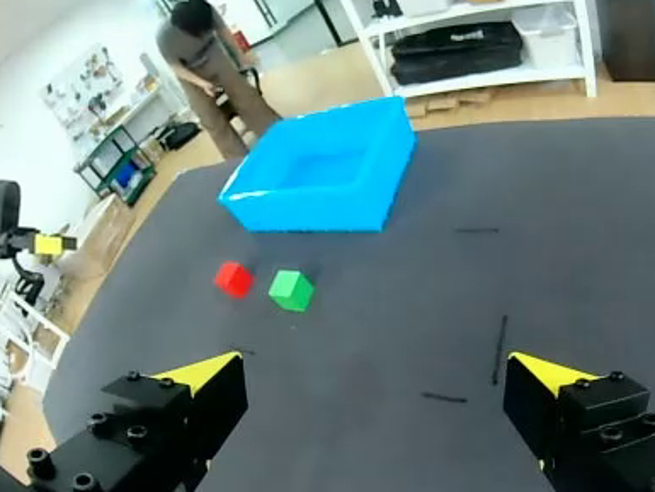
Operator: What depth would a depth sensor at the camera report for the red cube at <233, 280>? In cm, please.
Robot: roughly 42.5 cm
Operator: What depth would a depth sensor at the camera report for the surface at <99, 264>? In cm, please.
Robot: roughly 287.1 cm
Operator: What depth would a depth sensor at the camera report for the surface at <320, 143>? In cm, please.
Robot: roughly 52.9 cm
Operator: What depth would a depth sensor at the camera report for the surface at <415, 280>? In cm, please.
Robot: roughly 32.7 cm
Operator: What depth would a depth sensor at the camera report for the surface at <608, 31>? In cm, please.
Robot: roughly 111.0 cm
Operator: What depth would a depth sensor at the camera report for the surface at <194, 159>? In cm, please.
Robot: roughly 332.6 cm
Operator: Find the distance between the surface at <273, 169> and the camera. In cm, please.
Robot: roughly 53.9 cm
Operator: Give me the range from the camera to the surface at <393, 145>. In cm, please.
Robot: roughly 39.9 cm
